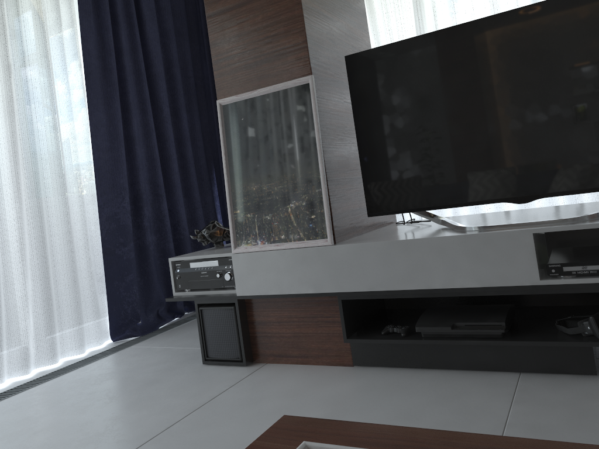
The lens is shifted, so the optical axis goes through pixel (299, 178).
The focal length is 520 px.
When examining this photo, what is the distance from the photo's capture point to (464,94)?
2.00m

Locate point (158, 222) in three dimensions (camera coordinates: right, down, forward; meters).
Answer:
(-0.97, 0.30, 3.55)

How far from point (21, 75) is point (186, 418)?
6.82 feet

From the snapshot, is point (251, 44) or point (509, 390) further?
point (251, 44)

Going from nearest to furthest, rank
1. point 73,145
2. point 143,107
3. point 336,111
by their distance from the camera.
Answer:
1. point 336,111
2. point 73,145
3. point 143,107

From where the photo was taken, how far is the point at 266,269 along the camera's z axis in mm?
2221

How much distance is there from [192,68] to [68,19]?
1.08 m

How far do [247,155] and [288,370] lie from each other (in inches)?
36.7

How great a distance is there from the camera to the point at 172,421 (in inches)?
71.0

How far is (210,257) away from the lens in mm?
2436

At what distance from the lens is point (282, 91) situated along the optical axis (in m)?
2.21

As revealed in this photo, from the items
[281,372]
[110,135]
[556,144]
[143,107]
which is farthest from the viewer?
[143,107]

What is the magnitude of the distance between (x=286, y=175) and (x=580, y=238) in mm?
1207

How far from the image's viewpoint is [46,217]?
2.89 m

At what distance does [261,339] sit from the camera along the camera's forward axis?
2315 mm

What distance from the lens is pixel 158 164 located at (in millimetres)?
3565

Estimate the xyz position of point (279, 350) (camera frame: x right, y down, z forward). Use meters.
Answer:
(-0.09, 0.76, 2.27)

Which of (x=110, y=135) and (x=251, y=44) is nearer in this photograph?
(x=251, y=44)

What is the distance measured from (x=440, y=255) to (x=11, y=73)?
238 centimetres

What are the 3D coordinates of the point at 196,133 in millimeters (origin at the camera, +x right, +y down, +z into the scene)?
(-803, -356, 4043)

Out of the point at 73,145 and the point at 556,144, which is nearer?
the point at 556,144

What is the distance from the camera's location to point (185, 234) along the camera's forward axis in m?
3.71

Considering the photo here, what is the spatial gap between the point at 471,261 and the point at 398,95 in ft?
2.40
